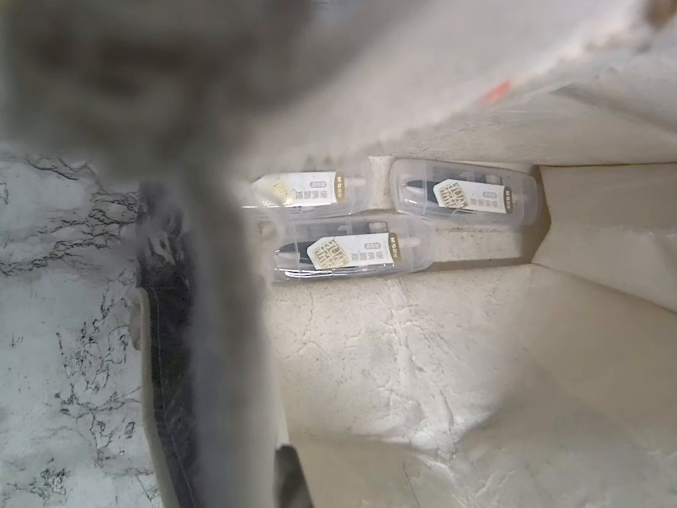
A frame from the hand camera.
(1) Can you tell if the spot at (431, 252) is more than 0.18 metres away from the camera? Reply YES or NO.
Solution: YES
